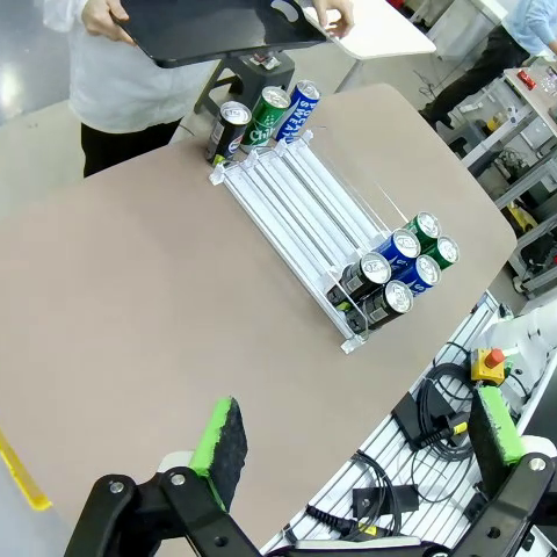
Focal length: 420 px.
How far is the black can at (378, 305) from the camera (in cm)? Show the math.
Real span ≈ 4.9 cm
Opposite edges: (371, 295), (389, 322)
Apparent span = √((389 - 371)² + (322 - 295)²) = 32 px
Distance = focal length × real span / apparent span = 420 × 4.9 / 32 = 64.3 cm
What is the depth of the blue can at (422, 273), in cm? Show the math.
Real span ≈ 5.9 cm
Opposite edges: (408, 287), (436, 262)
Apparent span = √((436 - 408)² + (287 - 262)²) = 38 px
Distance = focal length × real span / apparent span = 420 × 5.9 / 38 = 65.2 cm
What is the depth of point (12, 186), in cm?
131.4
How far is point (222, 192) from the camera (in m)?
0.69
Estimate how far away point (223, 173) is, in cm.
68.1
